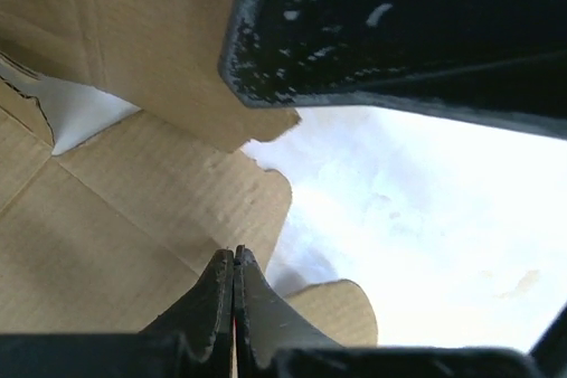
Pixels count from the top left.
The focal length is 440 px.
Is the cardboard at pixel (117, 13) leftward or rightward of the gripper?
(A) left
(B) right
A
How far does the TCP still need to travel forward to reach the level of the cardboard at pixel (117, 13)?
0.8 centimeters.
